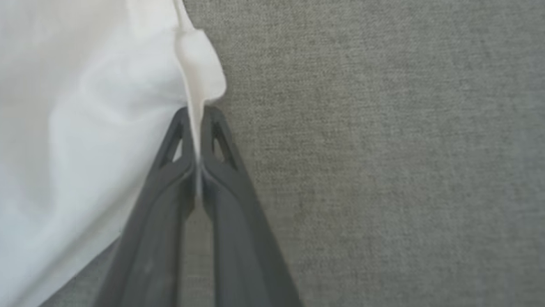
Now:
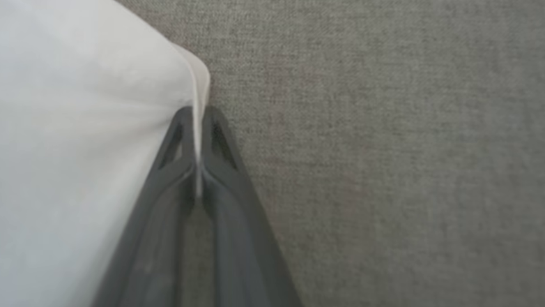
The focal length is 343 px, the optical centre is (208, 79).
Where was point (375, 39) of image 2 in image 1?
out of view
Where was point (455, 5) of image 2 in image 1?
out of view
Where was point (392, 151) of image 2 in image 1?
out of view
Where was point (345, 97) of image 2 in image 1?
out of view
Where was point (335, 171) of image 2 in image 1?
out of view
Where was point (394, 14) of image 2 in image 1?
out of view
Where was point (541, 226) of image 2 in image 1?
out of view
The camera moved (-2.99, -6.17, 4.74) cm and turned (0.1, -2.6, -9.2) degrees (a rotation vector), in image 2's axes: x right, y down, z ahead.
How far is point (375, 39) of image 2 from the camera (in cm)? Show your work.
In image 1: out of view, so can't triangulate
Estimated depth ≈ 9.9 cm
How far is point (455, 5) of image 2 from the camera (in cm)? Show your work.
In image 1: out of view, so can't triangulate
Estimated depth ≈ 10.0 cm
